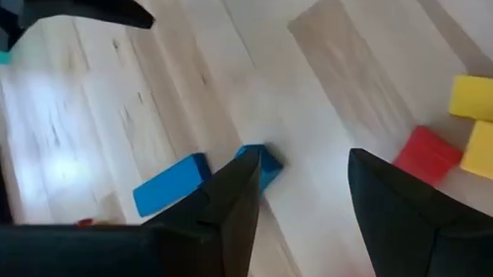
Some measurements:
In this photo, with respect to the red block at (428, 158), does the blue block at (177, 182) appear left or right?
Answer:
left
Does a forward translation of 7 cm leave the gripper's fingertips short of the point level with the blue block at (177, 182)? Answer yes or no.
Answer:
yes
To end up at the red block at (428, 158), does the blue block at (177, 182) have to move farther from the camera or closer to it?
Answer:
closer
